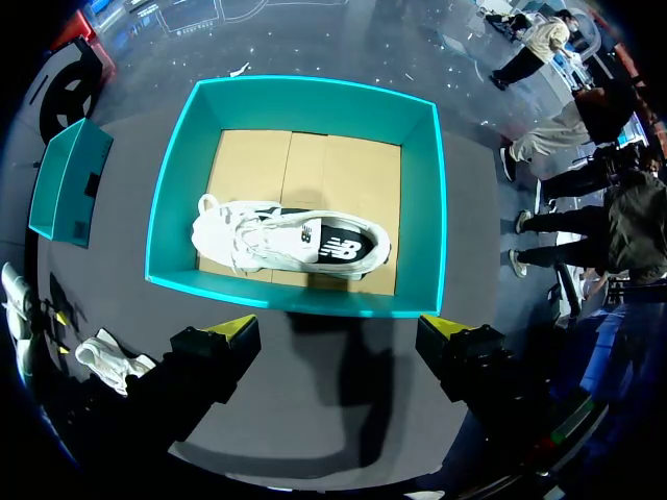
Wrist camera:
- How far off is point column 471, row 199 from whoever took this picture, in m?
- 0.424 m.
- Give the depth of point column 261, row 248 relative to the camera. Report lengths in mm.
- 258 mm.
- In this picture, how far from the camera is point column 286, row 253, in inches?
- 10.2 in.
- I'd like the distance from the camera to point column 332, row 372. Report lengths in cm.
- 34.6 cm.
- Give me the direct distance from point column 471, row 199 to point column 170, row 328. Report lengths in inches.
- 27.0 in.
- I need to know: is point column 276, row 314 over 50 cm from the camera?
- No.
